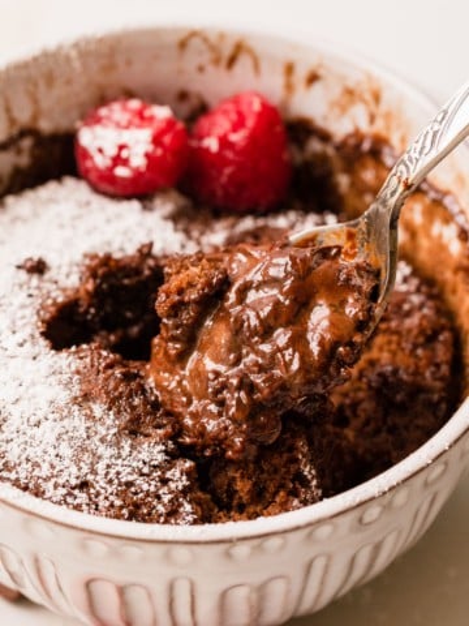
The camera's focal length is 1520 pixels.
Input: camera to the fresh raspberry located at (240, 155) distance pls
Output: 0.281m
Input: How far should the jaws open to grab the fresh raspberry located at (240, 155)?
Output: 0.019m
